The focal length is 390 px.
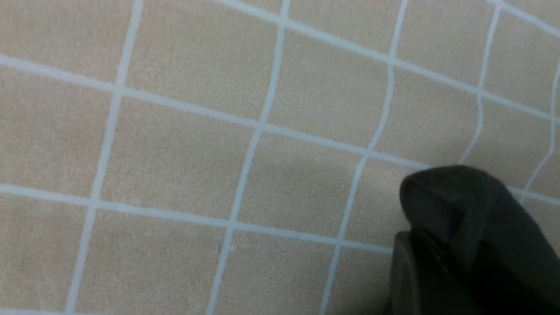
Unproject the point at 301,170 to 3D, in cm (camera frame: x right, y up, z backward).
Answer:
(0.9, -0.4, -16.7)

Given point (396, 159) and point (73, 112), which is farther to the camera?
point (396, 159)

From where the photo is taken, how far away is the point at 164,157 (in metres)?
0.145

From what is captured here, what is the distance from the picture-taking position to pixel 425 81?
0.605 ft

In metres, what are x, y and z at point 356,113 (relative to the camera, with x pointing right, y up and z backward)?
(0.033, 0.021, -0.173)

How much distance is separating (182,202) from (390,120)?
9.8 cm

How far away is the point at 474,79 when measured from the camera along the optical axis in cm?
19.5

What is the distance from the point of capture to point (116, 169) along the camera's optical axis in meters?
0.140

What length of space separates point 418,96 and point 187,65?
0.106 m

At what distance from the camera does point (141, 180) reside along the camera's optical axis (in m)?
0.144

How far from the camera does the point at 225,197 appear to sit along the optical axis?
0.157 metres

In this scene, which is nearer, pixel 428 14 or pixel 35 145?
pixel 35 145

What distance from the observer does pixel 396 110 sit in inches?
7.10

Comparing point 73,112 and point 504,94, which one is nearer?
point 73,112

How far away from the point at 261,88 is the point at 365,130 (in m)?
0.052

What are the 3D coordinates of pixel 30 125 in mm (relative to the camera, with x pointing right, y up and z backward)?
(-81, 12, -128)

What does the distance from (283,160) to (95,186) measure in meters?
0.071

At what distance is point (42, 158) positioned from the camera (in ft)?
0.430

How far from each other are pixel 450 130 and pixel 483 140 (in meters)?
0.022

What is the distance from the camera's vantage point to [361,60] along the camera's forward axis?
17.1cm

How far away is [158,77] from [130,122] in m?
0.019
